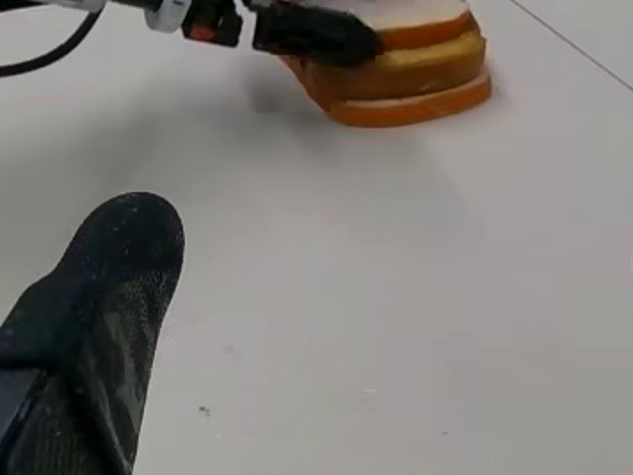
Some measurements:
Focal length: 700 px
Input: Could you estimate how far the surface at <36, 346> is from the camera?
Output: 6.8 cm
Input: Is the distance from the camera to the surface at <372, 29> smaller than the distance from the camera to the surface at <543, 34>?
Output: yep
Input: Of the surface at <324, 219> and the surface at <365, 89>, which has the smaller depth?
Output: the surface at <324, 219>
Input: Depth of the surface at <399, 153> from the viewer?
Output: 35.0 cm
